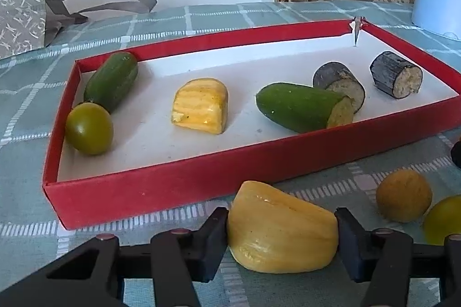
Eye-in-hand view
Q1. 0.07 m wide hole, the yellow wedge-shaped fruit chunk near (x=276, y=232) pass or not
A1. yes

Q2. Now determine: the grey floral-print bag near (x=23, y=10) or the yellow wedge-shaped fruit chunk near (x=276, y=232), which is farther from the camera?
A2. the grey floral-print bag

